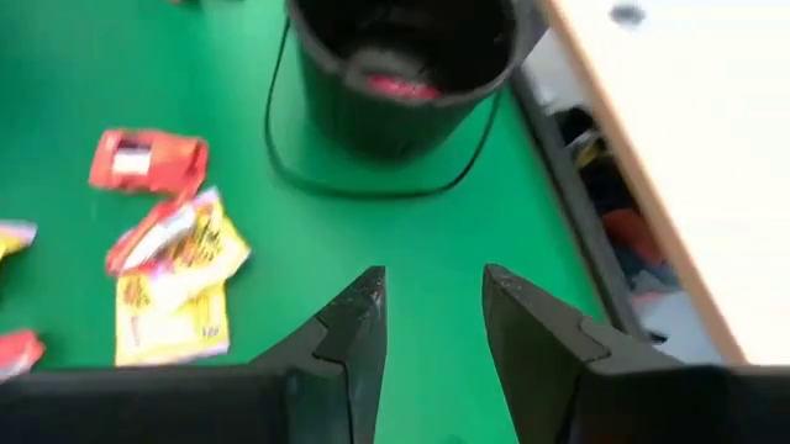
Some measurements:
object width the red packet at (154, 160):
48mm
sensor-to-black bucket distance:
412mm
